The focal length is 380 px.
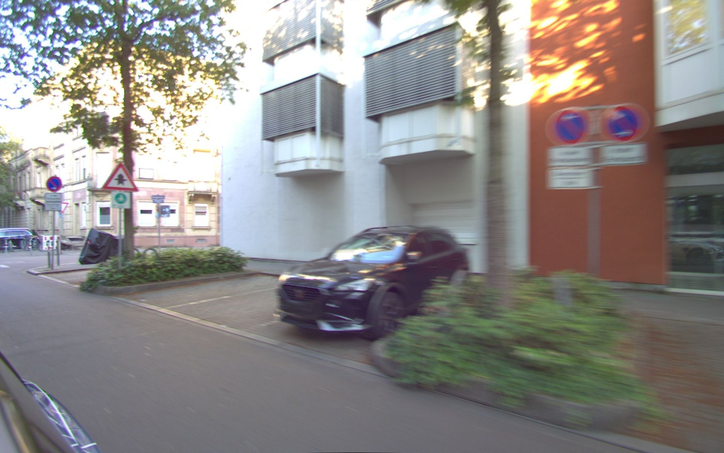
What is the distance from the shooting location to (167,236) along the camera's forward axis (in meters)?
29.7

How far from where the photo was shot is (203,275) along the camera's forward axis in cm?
1097

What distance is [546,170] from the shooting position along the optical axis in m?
9.23

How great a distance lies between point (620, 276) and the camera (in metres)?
8.31

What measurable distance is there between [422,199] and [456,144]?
5.02 meters

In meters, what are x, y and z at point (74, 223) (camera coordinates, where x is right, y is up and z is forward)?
(-23.08, 0.14, 30.76)

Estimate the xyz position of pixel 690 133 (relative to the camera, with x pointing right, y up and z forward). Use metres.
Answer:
(6.75, 1.80, 7.61)

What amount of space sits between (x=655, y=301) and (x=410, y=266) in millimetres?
4958

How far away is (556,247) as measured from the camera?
9082mm

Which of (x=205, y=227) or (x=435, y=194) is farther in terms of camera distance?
(x=205, y=227)

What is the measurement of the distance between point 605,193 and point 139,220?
30.4 m

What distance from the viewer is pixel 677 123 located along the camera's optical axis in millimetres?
7359

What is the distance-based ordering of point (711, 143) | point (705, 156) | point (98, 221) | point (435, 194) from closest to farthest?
1. point (711, 143)
2. point (705, 156)
3. point (435, 194)
4. point (98, 221)

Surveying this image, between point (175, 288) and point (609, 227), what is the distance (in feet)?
34.7

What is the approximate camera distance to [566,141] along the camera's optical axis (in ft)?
19.7

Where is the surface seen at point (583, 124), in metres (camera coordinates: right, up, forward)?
(3.61, 1.55, 5.98)

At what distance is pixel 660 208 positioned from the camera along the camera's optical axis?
25.9 ft

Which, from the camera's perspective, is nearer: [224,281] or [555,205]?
[555,205]

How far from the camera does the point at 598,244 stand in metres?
8.56

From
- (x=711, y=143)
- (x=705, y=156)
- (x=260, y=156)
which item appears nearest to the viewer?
(x=711, y=143)

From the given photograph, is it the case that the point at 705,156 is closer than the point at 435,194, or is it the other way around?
the point at 705,156

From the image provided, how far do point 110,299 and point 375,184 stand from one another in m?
7.70

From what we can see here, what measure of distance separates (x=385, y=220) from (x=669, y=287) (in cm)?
702
